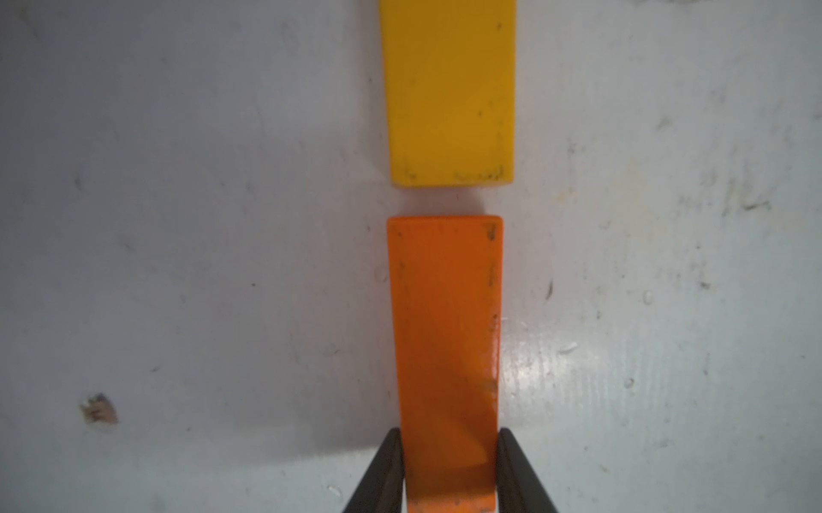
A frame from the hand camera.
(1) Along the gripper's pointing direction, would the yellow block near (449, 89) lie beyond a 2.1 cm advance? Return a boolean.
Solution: False
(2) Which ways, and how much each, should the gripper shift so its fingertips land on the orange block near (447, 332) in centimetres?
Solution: Right 0.4 cm, up 4.2 cm, back 0.3 cm
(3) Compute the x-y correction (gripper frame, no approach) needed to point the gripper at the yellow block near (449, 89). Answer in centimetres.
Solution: Right 0.4 cm, up 9.3 cm
